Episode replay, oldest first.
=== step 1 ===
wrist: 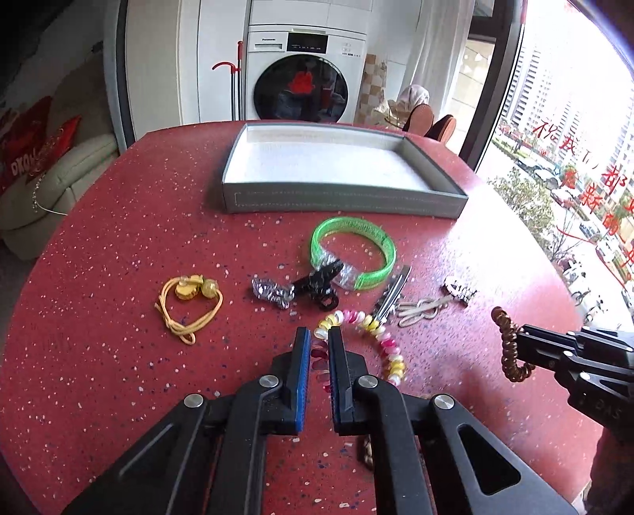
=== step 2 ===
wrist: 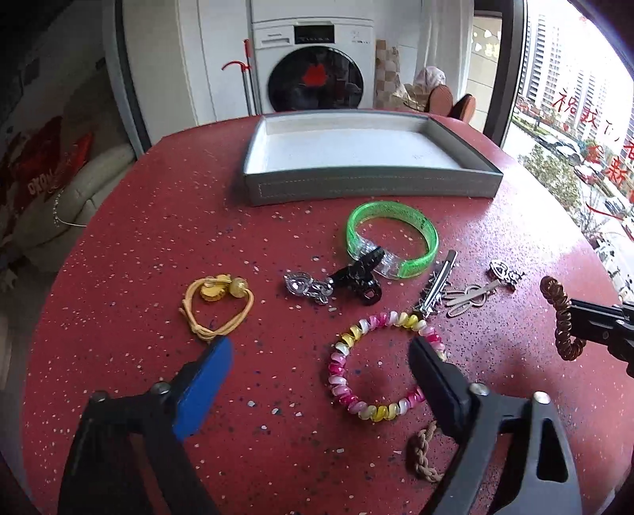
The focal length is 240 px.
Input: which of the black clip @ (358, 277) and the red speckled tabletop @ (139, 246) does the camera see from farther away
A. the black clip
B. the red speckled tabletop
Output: B. the red speckled tabletop
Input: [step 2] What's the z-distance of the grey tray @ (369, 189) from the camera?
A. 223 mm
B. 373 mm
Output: A. 223 mm
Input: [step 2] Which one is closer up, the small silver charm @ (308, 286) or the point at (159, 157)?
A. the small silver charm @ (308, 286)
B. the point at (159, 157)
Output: A. the small silver charm @ (308, 286)
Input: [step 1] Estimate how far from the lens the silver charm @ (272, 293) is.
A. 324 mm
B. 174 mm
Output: B. 174 mm
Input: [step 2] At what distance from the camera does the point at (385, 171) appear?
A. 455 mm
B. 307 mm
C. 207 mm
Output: C. 207 mm
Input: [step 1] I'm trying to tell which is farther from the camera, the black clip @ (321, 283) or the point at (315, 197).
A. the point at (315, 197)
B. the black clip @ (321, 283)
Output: A. the point at (315, 197)
